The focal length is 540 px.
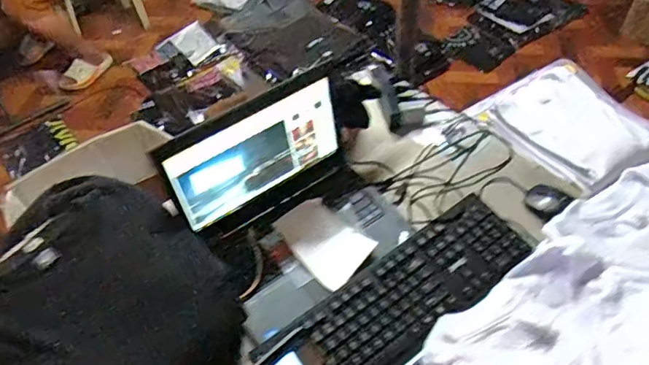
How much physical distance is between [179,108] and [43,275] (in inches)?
56.80

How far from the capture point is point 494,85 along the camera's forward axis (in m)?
1.976

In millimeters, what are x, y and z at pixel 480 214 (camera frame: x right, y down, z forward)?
(243, 49, 836)

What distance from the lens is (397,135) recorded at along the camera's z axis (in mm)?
989

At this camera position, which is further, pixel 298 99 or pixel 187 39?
pixel 187 39

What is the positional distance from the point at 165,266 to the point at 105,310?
0.089 meters

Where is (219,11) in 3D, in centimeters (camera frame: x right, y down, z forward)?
(-45.4, -73.7, 231.0)

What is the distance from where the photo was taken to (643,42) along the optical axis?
6.865ft

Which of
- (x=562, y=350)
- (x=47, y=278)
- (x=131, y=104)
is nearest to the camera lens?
(x=562, y=350)

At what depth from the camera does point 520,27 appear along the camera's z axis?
2.050 m

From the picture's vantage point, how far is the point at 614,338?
1.765 feet

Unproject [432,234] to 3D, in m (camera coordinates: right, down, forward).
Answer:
(0.163, 0.079, 0.811)

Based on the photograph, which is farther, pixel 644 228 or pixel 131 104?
pixel 131 104

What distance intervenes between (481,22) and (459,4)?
140 millimetres

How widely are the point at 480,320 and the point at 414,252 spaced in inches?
9.08

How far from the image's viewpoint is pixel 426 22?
2.238 m

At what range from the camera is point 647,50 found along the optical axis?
2.086 m

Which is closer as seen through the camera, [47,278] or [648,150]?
[47,278]

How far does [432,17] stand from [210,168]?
5.686 feet

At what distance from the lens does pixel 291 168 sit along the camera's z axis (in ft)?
2.855

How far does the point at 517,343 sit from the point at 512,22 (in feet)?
5.881

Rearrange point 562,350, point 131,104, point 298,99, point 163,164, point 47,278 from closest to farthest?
point 562,350
point 47,278
point 163,164
point 298,99
point 131,104

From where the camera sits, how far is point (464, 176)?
91.4 centimetres
